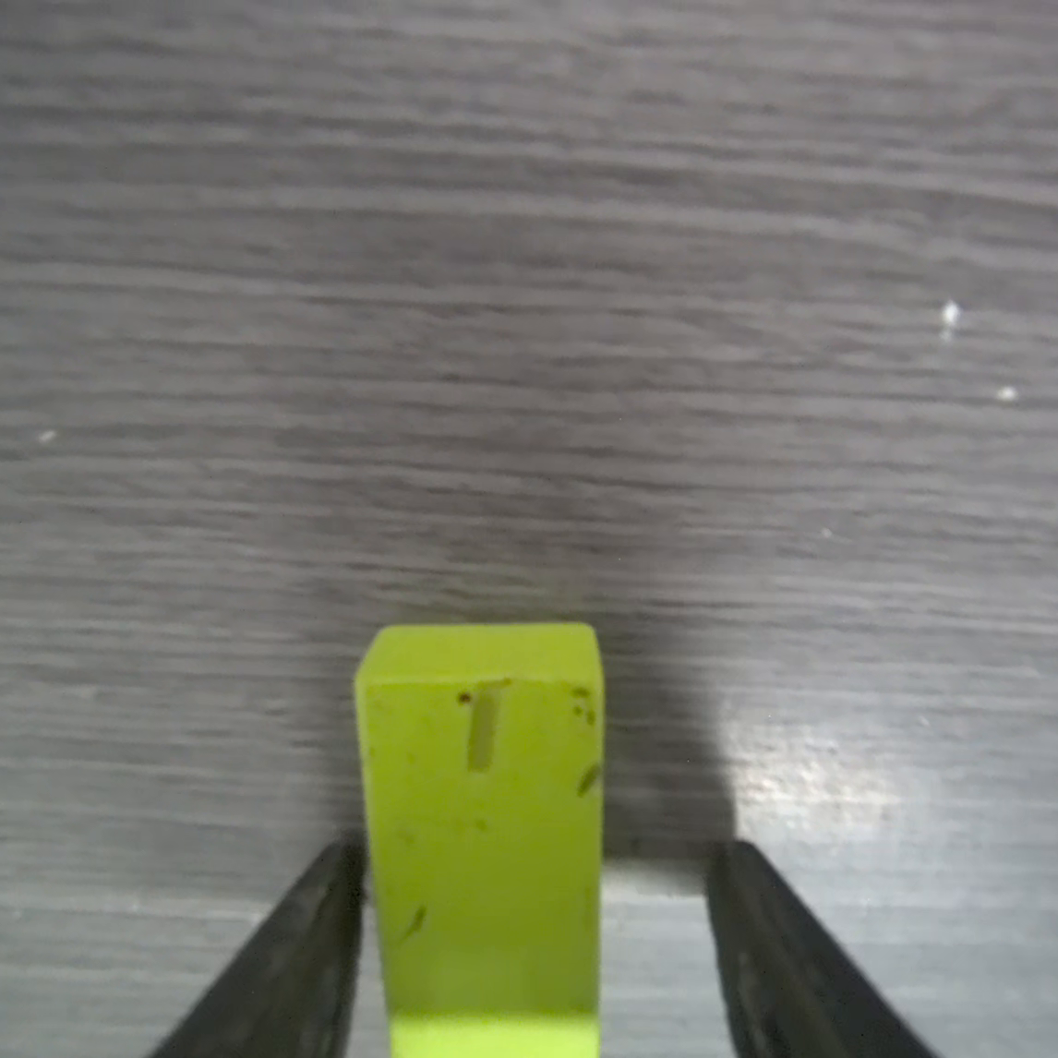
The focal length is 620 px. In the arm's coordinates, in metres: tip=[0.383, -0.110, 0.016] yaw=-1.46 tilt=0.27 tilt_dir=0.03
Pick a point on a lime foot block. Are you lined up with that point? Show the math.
Lime foot block: pixel (475, 702)
Where the gripper would land: (527, 882)
Gap right in the image ≈ -0.006 m
Gap up in the image ≈ 0.036 m
Image right, in the arm's axes = (cos(yaw), sin(yaw)) = (cos(-1.46), sin(-1.46)) = (0.111, -0.994)
Image up, in the arm's axes = (-sin(yaw), cos(yaw)) = (0.994, 0.111)
Move = gap right * image right + gap up * image up = -0.006 * (0.111, -0.994) + 0.036 * (0.994, 0.111) = (0.035, 0.010) m
New position = tip + move = (0.383, -0.110) + (0.035, 0.010) = (0.418, -0.100) m
Length of the move = sqrt(0.035^2 + 0.010^2) = 0.036 m
Lined up (within 0.02 m)? 0.036 >= 0.02, so no
